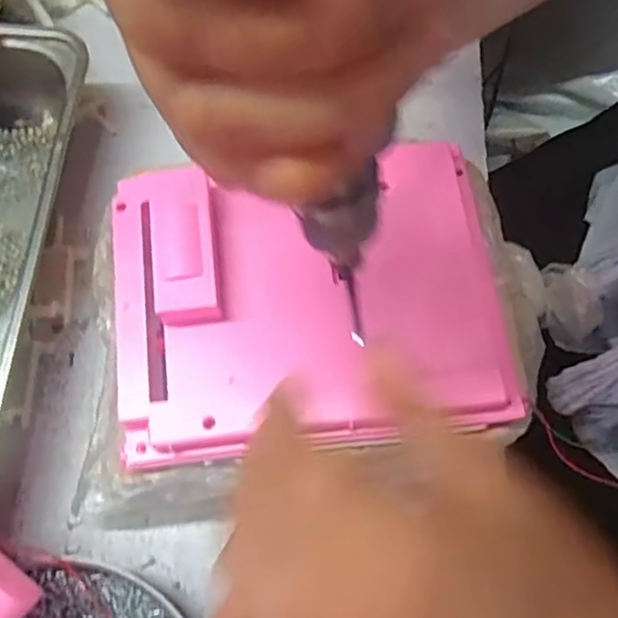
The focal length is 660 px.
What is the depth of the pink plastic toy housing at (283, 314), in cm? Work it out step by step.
Opposite edges: (114, 325), (496, 280)
Actual size ~ 15.9 cm
Apparent size = sqrt((496 - 114)**2 + (325 - 280)**2) = 385 px
Distance = focal length * actual size / apparent size = 660 * 15.9 / 385 = 27.3 cm
